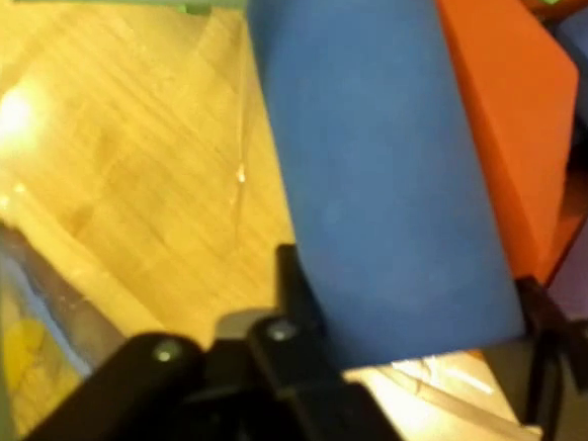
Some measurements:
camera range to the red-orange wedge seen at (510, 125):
0.148 metres.
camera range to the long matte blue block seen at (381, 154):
0.130 metres.
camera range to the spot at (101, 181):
0.344 metres.
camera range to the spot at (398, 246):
0.129 metres.
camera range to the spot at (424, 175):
0.130 metres.
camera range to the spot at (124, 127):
0.335 metres.
